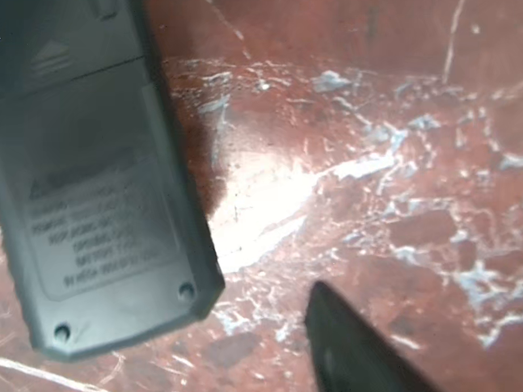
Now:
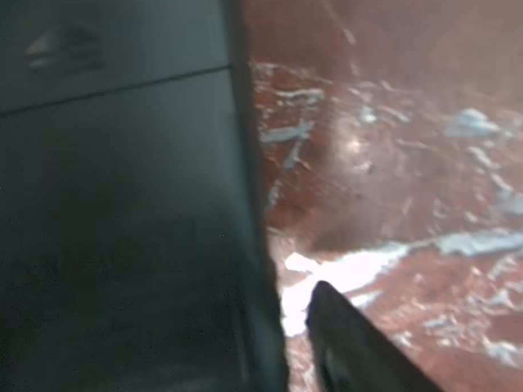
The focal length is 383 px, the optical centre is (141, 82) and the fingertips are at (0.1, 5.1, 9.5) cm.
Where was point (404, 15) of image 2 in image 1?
[269, 16]
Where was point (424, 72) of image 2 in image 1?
[291, 51]
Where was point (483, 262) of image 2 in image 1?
[370, 182]
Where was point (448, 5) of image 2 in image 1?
[294, 6]
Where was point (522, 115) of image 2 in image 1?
[361, 70]
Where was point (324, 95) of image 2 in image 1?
[232, 75]
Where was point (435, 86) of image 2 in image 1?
[300, 58]
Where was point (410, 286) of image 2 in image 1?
[325, 208]
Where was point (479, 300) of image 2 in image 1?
[376, 213]
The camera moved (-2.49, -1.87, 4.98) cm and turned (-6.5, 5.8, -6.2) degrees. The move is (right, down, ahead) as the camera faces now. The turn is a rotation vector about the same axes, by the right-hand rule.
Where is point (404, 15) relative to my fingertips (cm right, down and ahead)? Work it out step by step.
Match in image 1: (269, 16)
Lens distortion: small
With the camera's turn undone = (269, 16) rotated by (6.5, -5.8, 6.2) degrees = (238, -15)
Disparity in x = 238 - 404 = -166 px
Pixels from centre = 238 - 141 = 97 px
Depth = (focal length · move right - pixels from centre · move ahead) / disparity = (383 · (-2.49) - 97 · 4.98) / (-166) = (-953.67 - 483.06) / (-166) = -1436.73 / (-166) = 8.7 cm
Right of the camera = (x - centre x) · depth / focal length = (404 - 141) · 8.7 / 383 = 6.0 cm
Down from the camera = (y - centre y) · depth / focal length = (15 - 82) · 8.7 / 383 = -1.5 cm
Offset = (right, down, depth) - fingertips = (6.0, -1.5, 8.7) - (0.1, 5.1, 9.5) = (5.9, -6.6, -0.8) cm
Between the fingers? no
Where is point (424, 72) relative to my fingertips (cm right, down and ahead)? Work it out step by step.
Match in image 1: (291, 51)
Lens distortion: small
With the camera's turn undone = (291, 51) rotated by (6.5, -5.8, 6.2) degrees = (254, 23)
Disparity in x = 254 - 424 = -170 px
Pixels from centre = 254 - 141 = 113 px
Depth = (focal length · move right - pixels from centre · move ahead) / disparity = (383 · (-2.49) - 113 · 4.98) / (-170) = (-953.67 - 562.74) / (-170) = -1516.41 / (-170) = 8.9 cm
Right of the camera = (x - centre x) · depth / focal length = (424 - 141) · 8.9 / 383 = 6.6 cm
Down from the camera = (y - centre y) · depth / focal length = (72 - 82) · 8.9 / 383 = -0.2 cm
Offset = (right, down, depth) - fingertips = (6.6, -0.2, 8.9) - (0.1, 5.1, 9.5) = (6.5, -5.3, -0.6) cm
Between the fingers? no
